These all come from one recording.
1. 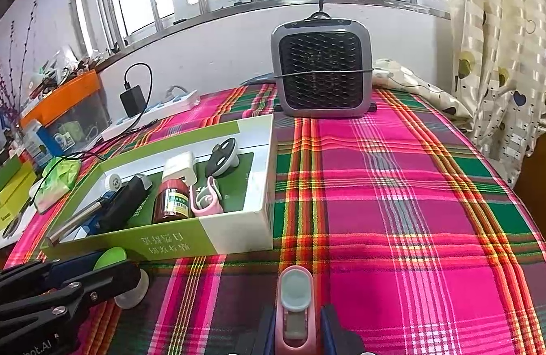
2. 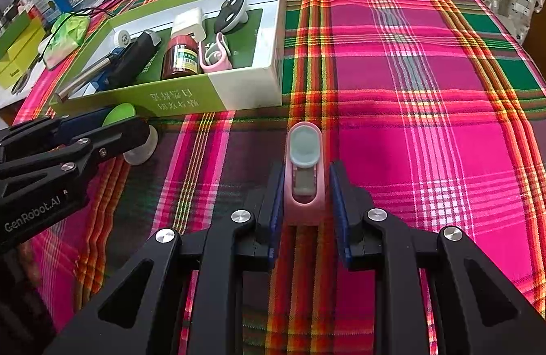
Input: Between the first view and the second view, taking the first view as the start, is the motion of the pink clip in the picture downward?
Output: no
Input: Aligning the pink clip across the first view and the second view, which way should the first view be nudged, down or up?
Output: up
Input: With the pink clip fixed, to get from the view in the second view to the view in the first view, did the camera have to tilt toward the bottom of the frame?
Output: no
